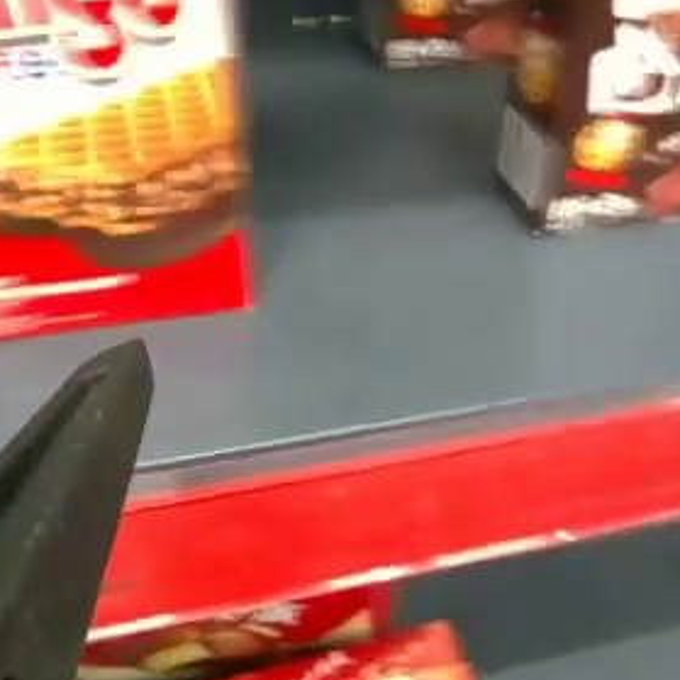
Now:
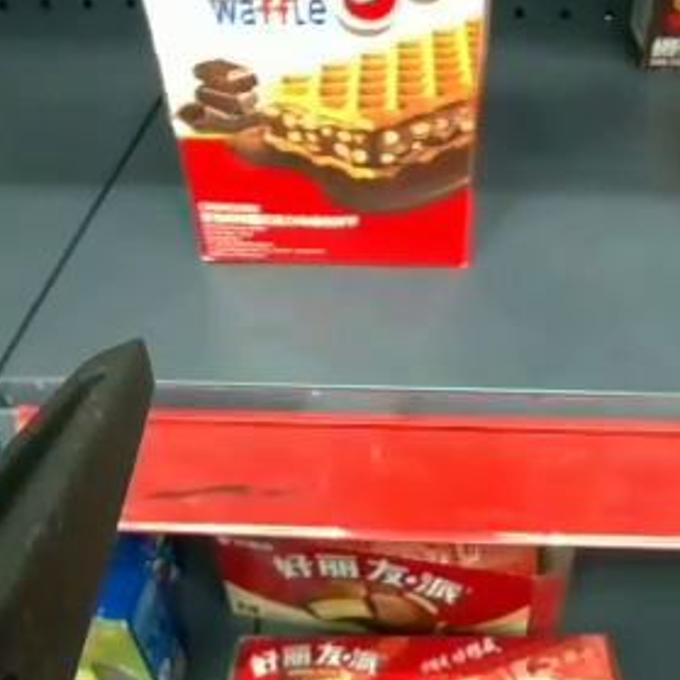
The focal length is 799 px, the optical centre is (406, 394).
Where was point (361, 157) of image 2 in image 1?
[116, 213]
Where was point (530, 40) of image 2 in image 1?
[263, 51]
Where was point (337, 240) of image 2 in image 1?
[107, 301]
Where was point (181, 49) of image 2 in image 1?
out of view
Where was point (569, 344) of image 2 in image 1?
[369, 373]
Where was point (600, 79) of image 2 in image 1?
[343, 85]
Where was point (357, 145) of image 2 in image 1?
[107, 201]
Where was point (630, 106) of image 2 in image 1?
[377, 111]
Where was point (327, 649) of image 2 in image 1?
out of view
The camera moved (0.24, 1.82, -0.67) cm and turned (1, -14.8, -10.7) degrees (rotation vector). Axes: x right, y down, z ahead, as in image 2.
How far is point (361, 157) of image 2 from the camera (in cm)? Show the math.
Same point in image 1: (116, 213)
Lens distortion: small
With the camera's turn undone = (116, 213) rotated by (-1, 14.8, 10.7) degrees = (368, 207)
Shift in y = 207 − 157 = 50 px
Pixels from centre = 207 − 394 = -187 px
Depth = (focal length × move down − pixels from centre × move ahead) / shift = (799 × 1.82 − (-187) × (-0.67)) / 50 = (1454.18 − 125.29) / 50 = 1328.89 / 50 = 26.6 cm
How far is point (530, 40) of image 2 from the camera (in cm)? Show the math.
Same point in image 1: (263, 51)
Lens distortion: small
With the camera's turn undone = (263, 51) rotated by (-1, 14.8, 10.7) degrees = (534, 67)
Shift in y = 67 − 40 = 27 px
Pixels from centre = 67 − 394 = -327 px
Depth = (focal length × move down − pixels from centre × move ahead) / shift = (799 × 1.82 − (-327) × (-0.67)) / 27 = (1454.18 − 219.09) / 27 = 1235.09 / 27 = 45.7 cm
